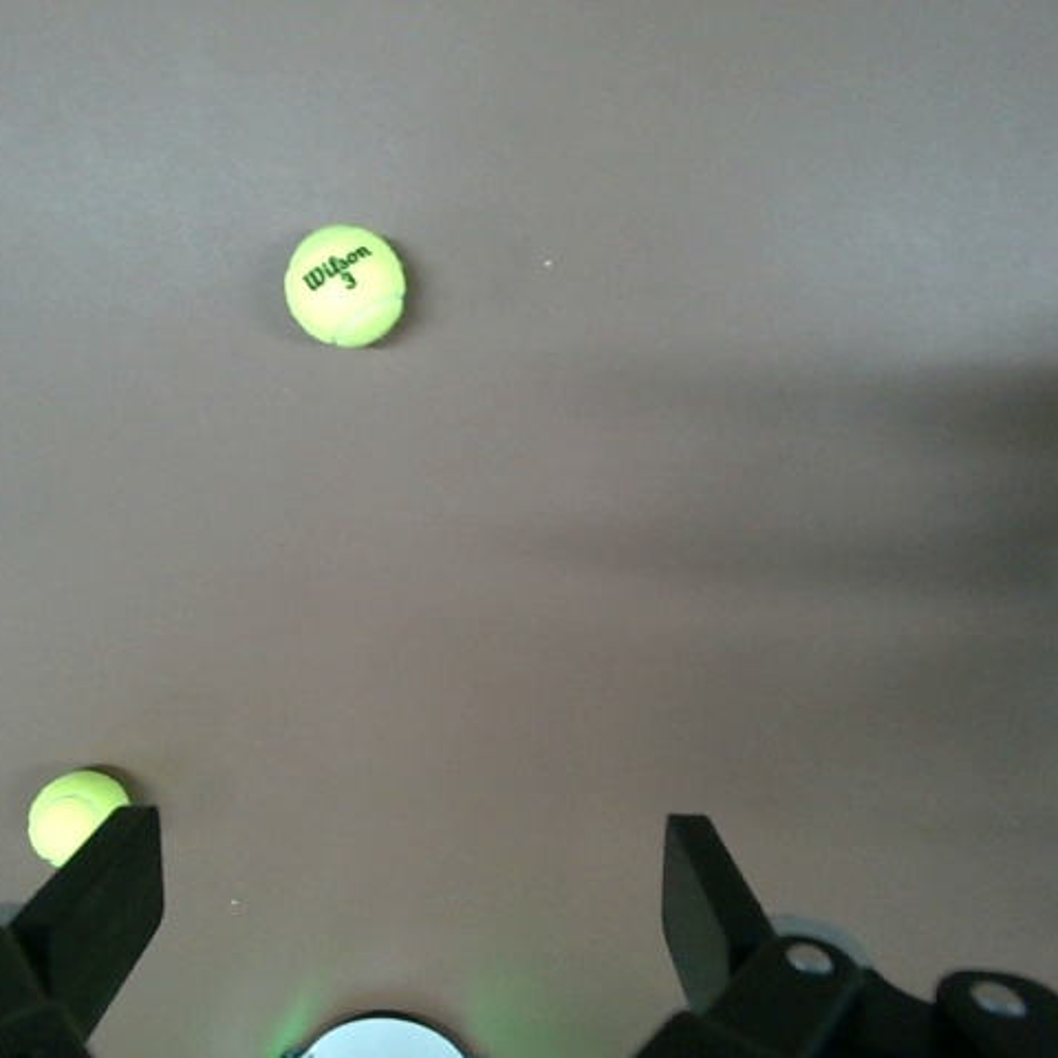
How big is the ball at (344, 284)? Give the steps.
Real size ≈ 6.8 cm
Endpoints: (344, 225), (344, 347)
Size in the image = 347 - 225 = 122 px
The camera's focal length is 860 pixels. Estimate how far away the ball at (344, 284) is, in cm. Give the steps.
Depth = focal length · real size / size in the image = 860 · 6.8 / 122 = 47.9 cm
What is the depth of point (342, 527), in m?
0.583
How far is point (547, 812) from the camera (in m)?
0.645
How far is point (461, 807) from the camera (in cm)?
64.6
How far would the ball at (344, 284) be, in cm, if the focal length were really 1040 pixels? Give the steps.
Depth = focal length · real size / size in the image = 1040 · 6.8 / 122 = 58.0 cm
